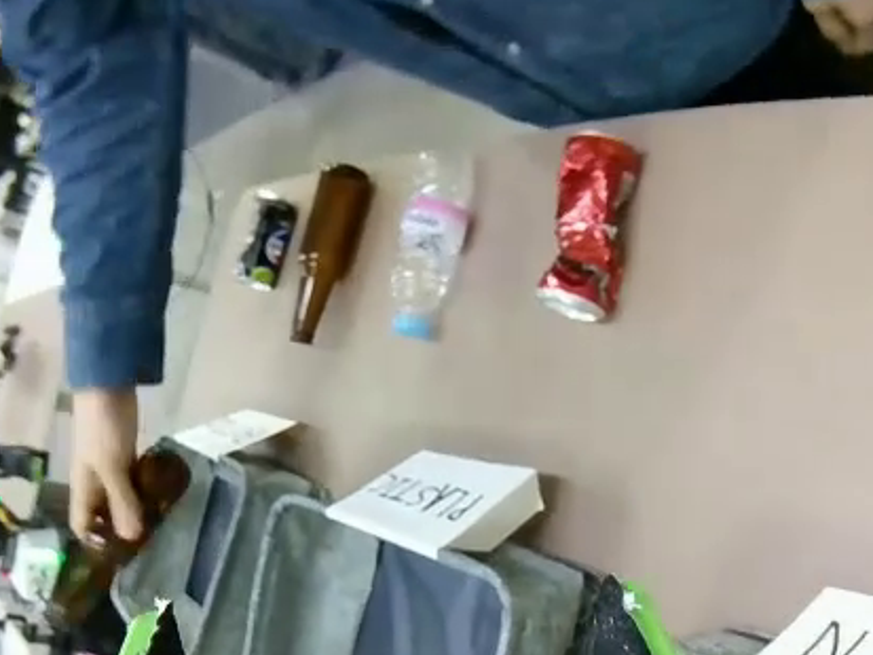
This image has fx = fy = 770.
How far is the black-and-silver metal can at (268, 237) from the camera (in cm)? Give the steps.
Real size ~ 11.6 cm
Edge pixels: (253, 288), (280, 199)
Apparent size = sqrt((280 - 253)**2 + (288 - 199)**2) = 93 px
Distance from the camera = focal length * real size / apparent size = 770 * 11.6 / 93 = 96.0 cm
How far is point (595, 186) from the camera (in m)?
0.499
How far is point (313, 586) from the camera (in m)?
0.671
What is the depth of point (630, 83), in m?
0.495
